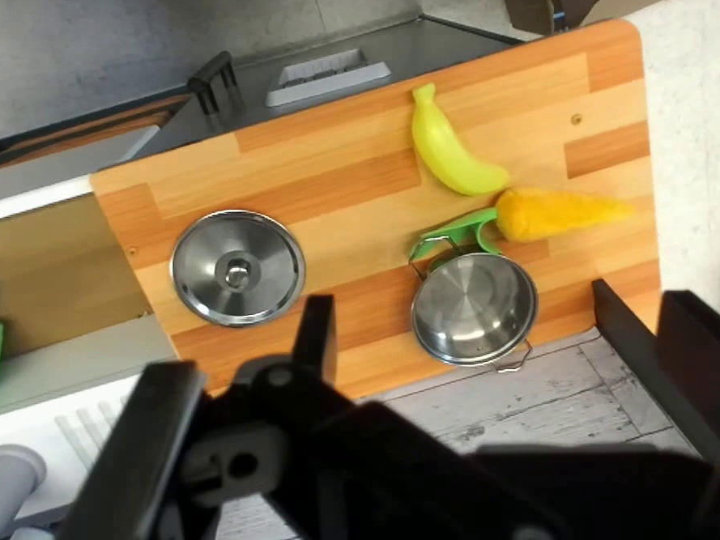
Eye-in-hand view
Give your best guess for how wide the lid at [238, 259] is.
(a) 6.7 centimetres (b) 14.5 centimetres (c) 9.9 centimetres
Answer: (c) 9.9 centimetres
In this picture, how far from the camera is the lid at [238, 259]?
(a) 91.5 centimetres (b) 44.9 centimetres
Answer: (b) 44.9 centimetres
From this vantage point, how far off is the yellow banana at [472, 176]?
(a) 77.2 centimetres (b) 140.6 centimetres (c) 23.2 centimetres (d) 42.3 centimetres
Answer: (d) 42.3 centimetres
